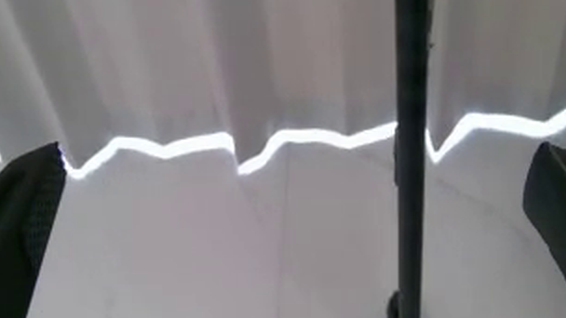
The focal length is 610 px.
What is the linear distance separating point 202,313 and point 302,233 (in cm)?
24.3

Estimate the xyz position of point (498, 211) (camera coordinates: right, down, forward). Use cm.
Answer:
(39.5, 9.8, 114.0)

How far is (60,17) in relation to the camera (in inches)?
45.80

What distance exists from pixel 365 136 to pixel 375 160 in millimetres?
75

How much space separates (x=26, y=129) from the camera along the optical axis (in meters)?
1.293

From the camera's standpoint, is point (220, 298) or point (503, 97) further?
point (503, 97)

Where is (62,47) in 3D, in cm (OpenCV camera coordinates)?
(-44.4, -22.4, 119.9)

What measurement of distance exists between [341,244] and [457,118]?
1.245 feet

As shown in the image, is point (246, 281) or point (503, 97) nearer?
point (246, 281)

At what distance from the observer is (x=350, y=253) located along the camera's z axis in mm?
1095

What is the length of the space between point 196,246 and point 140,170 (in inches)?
10.11

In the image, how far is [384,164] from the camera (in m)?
1.204

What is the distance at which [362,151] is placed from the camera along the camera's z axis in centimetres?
126.5

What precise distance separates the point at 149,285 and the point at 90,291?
111 mm

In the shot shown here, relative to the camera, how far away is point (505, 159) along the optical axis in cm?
122.7

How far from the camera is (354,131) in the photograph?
130.8 centimetres

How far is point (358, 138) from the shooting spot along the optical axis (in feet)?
4.256

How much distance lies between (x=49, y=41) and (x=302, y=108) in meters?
0.532

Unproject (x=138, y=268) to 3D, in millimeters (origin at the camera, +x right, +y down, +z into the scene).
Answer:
(-268, 204, 1103)

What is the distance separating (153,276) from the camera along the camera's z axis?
108.9 cm
